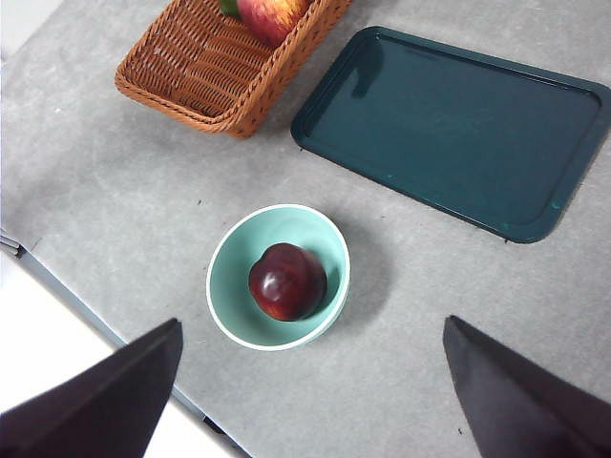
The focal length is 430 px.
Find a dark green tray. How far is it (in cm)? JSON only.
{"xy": [458, 125], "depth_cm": 40.2}
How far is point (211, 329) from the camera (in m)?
0.397
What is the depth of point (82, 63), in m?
0.626
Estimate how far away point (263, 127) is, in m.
0.476
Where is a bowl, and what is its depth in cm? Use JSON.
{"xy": [230, 305], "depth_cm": 37.1}
